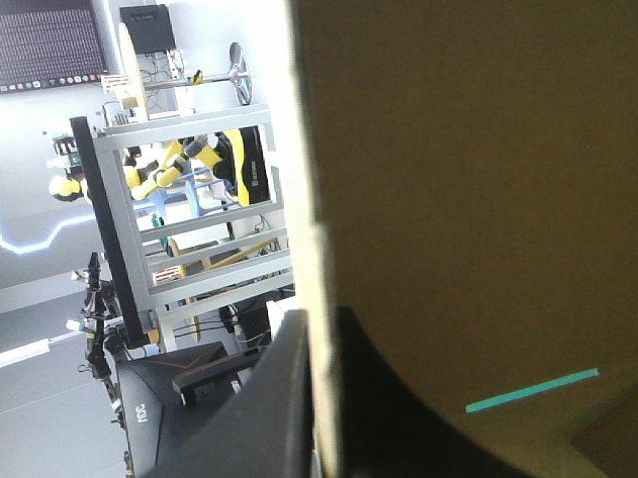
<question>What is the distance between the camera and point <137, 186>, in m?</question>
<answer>3.36 metres</answer>
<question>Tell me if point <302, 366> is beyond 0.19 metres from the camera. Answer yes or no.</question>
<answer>no</answer>
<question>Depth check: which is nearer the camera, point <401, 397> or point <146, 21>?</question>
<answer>point <401, 397></answer>
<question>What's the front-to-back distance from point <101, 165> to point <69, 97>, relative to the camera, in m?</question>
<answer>2.76 metres</answer>
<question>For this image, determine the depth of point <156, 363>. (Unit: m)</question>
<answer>1.81 metres</answer>
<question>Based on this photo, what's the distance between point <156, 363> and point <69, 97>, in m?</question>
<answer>3.46 metres</answer>
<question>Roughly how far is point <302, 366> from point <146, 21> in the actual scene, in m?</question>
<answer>4.56 metres</answer>
